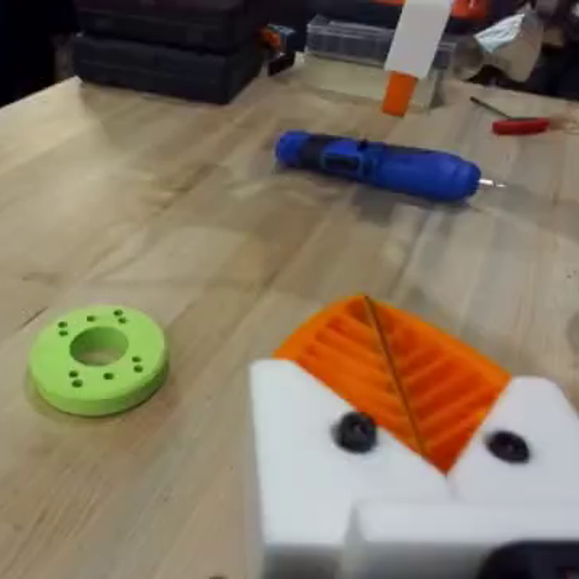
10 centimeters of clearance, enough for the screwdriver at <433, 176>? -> yes
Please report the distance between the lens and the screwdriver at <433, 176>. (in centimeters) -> Its depth is about 57.1 centimeters.
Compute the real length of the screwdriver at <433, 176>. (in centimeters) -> I'd guess 24.5 centimeters.
